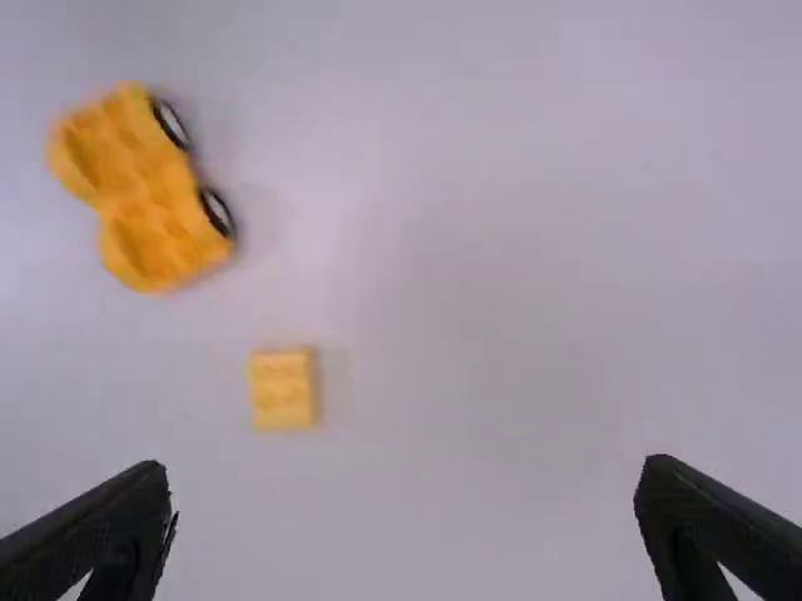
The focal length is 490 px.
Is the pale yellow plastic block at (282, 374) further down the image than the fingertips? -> no
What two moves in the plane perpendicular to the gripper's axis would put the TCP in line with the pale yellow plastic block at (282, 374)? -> left 6.4 centimetres, down 7.2 centimetres
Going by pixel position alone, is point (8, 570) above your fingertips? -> no
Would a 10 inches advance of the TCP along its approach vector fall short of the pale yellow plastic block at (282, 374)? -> no
